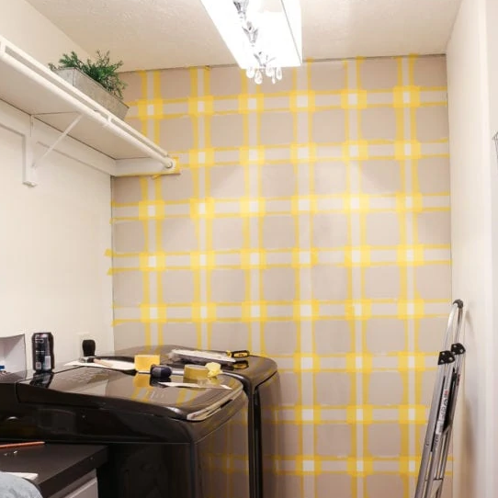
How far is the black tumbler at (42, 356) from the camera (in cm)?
206.2
